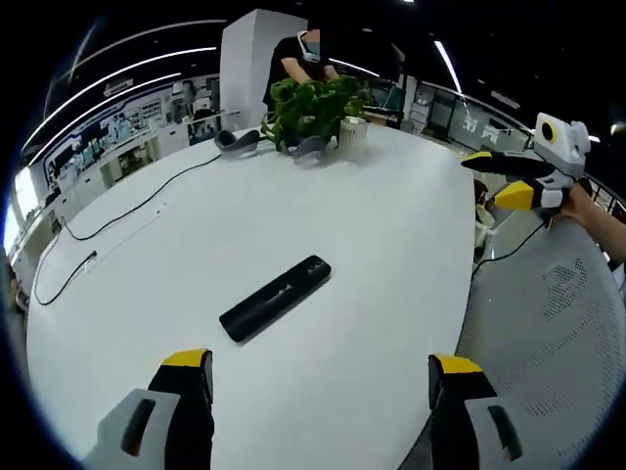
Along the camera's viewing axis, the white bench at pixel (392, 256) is 0.307m out.
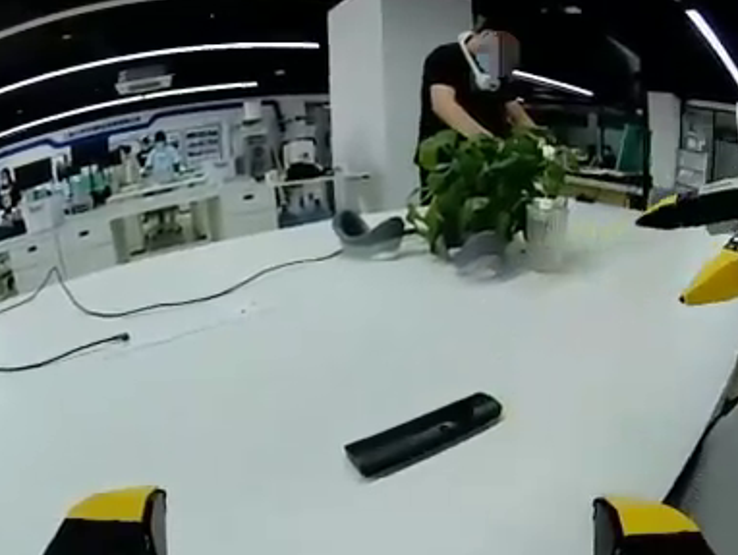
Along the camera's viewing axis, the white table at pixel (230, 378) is 0.453m out.
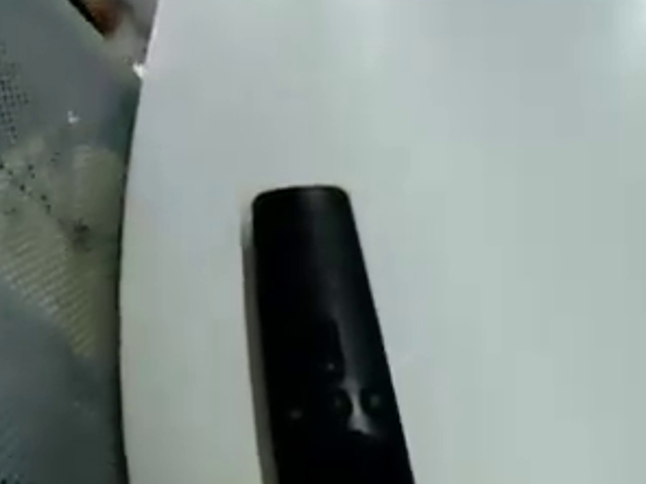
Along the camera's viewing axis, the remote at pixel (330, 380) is 0.123m out.
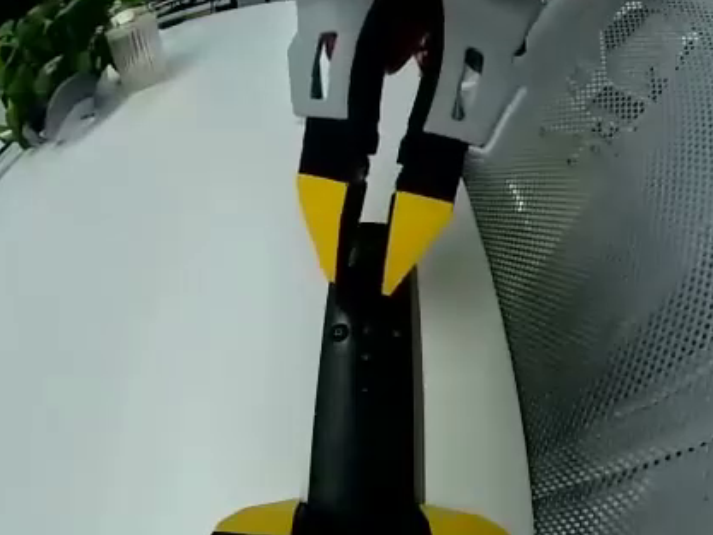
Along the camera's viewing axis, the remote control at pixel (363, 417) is 0.123m out.
